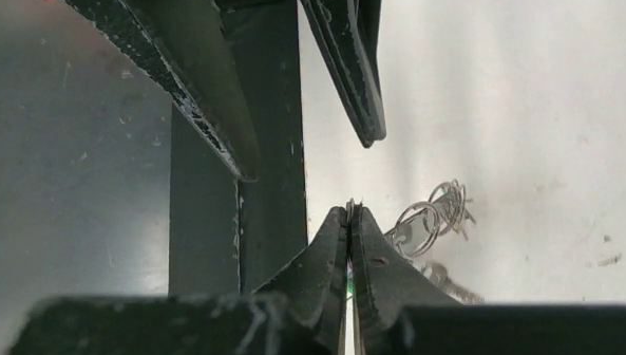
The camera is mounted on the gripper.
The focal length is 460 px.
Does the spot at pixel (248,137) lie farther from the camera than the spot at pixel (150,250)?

No

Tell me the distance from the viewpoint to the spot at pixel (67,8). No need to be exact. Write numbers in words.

Fifty centimetres

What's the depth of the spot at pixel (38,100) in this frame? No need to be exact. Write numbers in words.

Forty-nine centimetres

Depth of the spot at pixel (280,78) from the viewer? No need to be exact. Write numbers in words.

Forty-two centimetres

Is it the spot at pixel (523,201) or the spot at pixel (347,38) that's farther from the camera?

The spot at pixel (523,201)

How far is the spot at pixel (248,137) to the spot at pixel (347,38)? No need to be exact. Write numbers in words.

Six centimetres

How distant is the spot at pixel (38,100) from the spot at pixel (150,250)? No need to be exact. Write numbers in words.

Twenty-one centimetres

